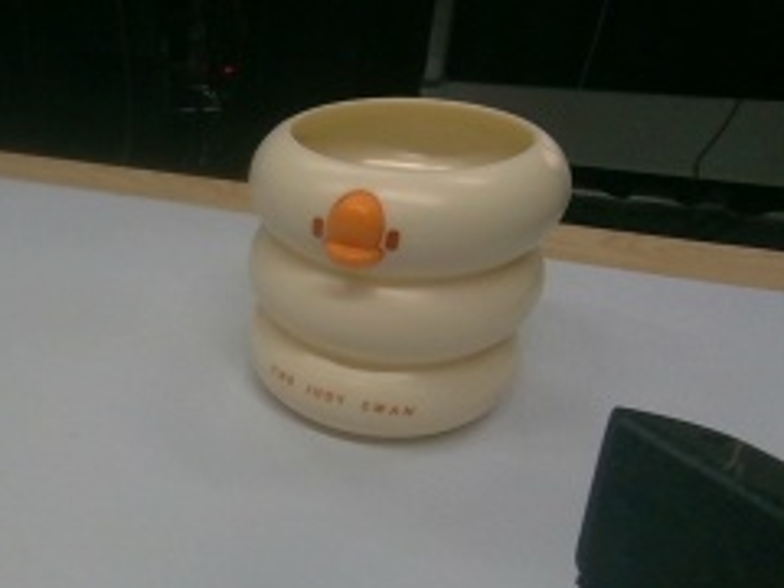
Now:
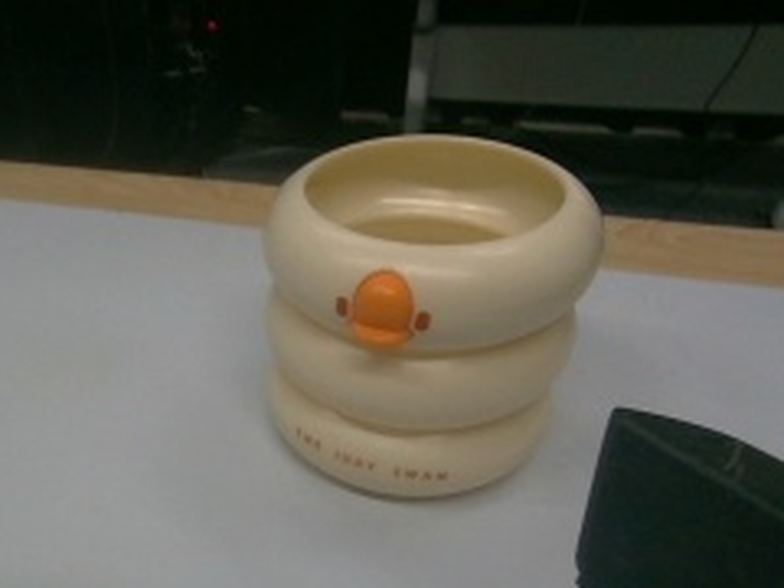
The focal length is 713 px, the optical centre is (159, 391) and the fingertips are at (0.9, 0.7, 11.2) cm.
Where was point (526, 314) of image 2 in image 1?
[494, 244]
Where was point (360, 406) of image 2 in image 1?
[332, 336]
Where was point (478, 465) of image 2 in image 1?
[447, 404]
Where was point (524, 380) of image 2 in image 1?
[491, 317]
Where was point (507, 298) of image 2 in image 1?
[475, 224]
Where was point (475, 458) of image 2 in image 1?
[444, 397]
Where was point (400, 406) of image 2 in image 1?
[370, 335]
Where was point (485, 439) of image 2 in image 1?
[454, 377]
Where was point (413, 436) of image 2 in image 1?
[383, 370]
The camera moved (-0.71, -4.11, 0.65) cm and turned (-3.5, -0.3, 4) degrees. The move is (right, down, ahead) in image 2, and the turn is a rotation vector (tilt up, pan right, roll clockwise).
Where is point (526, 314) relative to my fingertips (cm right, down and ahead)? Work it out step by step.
Match in image 1: (494, 244)
Lens distortion: small
Corrected for the turn = (494, 244) rotated by (3.5, 0.3, -4) degrees = (491, 174)
Shift in y = 174 − 314 = -140 px
Pixels from centre = 174 − 391 = -217 px
Depth = (focal length × move down − pixels from centre × move ahead) ÷ shift = (713 × (-4.11) − (-217) × 0.65) ÷ (-140) = (-2930.43 − (-141.05)) ÷ (-140) = -2789.38 ÷ (-140) = 19.9 cm
Right of the camera = (x − centre x) × depth ÷ focal length = (526 − 159) × 19.9 ÷ 713 = 10.2 cm
Down from the camera = (y − centre y) × depth ÷ focal length = (314 − 391) × 19.9 ÷ 713 = -2.1 cm
Offset = (right, down, depth) − fingertips = (10.2, -2.1, 19.9) − (0.9, 0.7, 11.2) = (9.3, -2.8, 8.7) cm
If I closed now, would that point be between the fingertips? no
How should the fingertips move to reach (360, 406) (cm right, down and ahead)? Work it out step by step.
Match in image 1: (332, 336)
Lens distortion: small
Corrected for the turn = (332, 336) rotated by (3.5, 0.3, -4) degrees = (331, 280)
Shift in y = 280 − 406 = -126 px
Pixels from centre = 280 − 391 = -111 px
Depth = (focal length × move down − pixels from centre × move ahead) ÷ shift = (713 × (-4.11) − (-111) × 0.65) ÷ (-126) = (-2930.43 − (-72.15)) ÷ (-126) = -2858.28 ÷ (-126) = 22.7 cm
Right of the camera = (x − centre x) × depth ÷ focal length = (360 − 159) × 22.7 ÷ 713 = 6.4 cm
Down from the camera = (y − centre y) × depth ÷ focal length = (406 − 391) × 22.7 ÷ 713 = 0.5 cm
Offset = (right, down, depth) − fingertips = (6.4, 0.5, 22.7) − (0.9, 0.7, 11.2) = (5.5, -0.2, 11.5) cm
If I closed now, would that point be between the fingertips? no
